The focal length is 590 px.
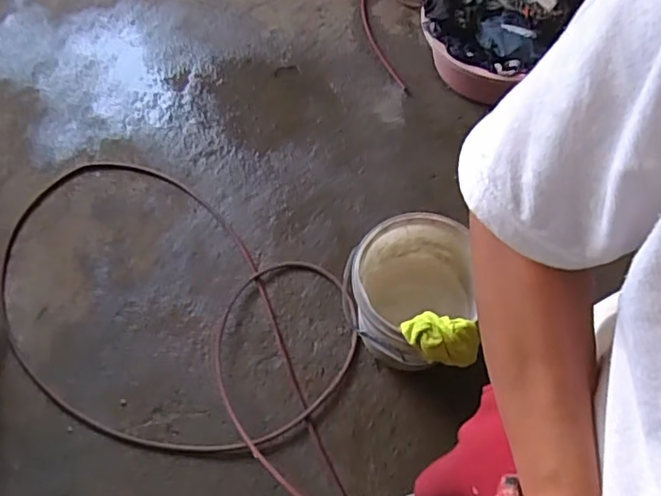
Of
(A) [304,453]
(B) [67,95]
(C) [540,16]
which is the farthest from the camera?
(B) [67,95]

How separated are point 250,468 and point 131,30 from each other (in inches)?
56.91

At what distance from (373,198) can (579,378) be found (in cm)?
130.7

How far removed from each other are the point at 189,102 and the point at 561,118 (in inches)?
66.09

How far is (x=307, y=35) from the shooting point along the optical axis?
1.956m

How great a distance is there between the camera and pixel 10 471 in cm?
135.9

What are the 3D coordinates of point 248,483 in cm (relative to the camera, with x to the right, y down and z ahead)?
(-18.7, 53.5, 133.9)

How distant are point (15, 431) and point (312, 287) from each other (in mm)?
791

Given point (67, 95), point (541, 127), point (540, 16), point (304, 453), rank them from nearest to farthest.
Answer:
point (541, 127), point (304, 453), point (540, 16), point (67, 95)

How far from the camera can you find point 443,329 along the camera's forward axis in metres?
1.146

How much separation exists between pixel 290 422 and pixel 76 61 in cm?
132.6

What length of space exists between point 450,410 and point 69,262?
3.511 feet

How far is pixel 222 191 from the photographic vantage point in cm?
168.9

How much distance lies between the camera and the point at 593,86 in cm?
25.5

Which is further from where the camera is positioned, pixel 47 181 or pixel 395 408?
pixel 47 181

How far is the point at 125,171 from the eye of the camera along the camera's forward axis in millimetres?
1702

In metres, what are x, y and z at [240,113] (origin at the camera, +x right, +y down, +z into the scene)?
(-0.277, -0.416, 1.817)

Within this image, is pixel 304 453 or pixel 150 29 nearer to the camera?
pixel 304 453

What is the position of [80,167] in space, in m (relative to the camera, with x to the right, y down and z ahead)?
(-0.729, -0.234, 1.715)

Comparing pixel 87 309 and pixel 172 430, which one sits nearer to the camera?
pixel 172 430

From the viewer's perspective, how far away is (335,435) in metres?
1.381

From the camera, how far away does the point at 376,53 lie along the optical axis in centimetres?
190.8

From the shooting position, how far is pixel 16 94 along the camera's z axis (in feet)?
6.045
